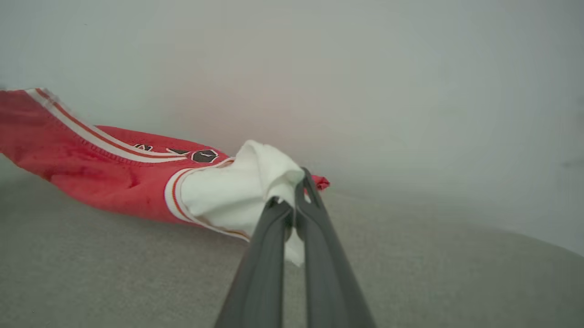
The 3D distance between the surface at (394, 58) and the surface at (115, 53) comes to 0.475 m.
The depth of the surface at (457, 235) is 0.261 m.
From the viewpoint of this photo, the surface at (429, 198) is 0.421 m away.
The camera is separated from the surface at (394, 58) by 0.296 m.
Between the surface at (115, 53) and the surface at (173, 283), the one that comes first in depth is the surface at (173, 283).
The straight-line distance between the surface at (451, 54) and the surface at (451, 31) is 0.028 m.
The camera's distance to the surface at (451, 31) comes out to 0.263 m.
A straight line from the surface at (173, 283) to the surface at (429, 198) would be 0.436 m long.
